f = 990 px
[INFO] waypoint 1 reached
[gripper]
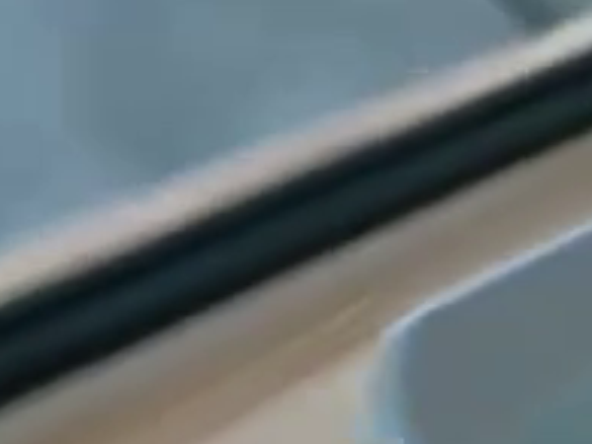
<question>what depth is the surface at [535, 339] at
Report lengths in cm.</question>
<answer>22 cm</answer>
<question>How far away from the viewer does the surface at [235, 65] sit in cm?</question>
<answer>155 cm</answer>
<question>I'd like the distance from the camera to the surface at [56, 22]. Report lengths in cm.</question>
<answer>158 cm</answer>
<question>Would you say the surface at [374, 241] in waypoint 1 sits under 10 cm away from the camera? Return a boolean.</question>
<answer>false</answer>
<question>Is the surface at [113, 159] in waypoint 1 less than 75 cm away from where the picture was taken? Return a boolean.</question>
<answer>false</answer>
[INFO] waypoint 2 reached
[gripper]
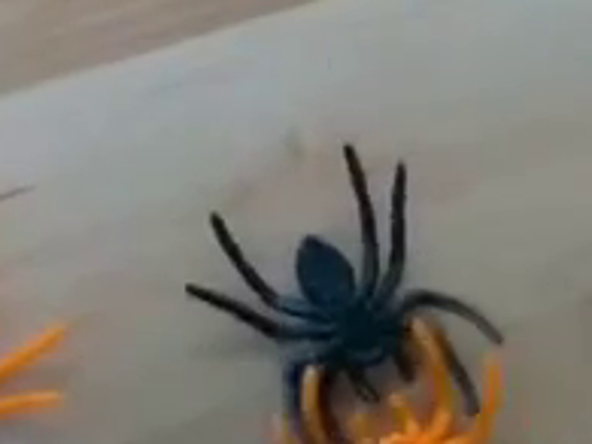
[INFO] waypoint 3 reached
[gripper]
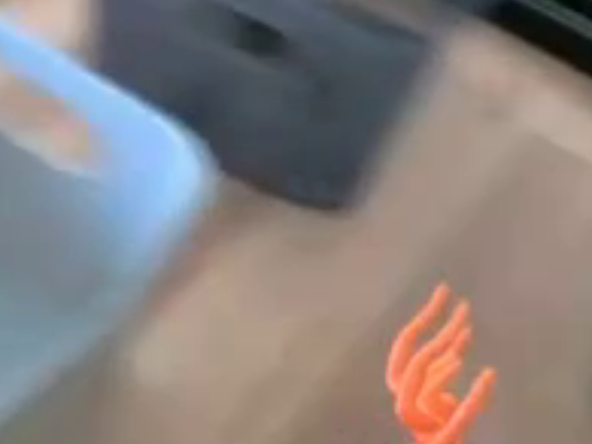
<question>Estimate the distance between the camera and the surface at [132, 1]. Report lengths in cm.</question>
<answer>37 cm</answer>
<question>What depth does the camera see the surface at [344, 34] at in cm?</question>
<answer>34 cm</answer>
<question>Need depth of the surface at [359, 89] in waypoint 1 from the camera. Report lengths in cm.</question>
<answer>155 cm</answer>
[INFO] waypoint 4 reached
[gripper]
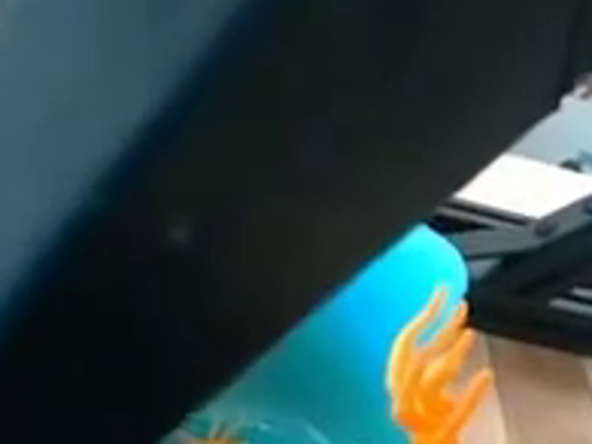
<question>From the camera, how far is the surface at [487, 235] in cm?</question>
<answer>41 cm</answer>
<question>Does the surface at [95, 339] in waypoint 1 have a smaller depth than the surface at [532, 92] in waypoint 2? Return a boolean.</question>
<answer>false</answer>
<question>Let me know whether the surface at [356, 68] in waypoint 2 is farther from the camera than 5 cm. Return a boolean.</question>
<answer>true</answer>
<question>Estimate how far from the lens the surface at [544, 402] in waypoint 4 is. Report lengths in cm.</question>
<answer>37 cm</answer>
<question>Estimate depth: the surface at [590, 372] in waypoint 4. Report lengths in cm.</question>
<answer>40 cm</answer>
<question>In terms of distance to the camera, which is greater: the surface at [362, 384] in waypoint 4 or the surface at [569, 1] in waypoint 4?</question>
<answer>the surface at [362, 384] in waypoint 4</answer>
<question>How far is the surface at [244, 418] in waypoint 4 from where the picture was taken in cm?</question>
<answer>31 cm</answer>
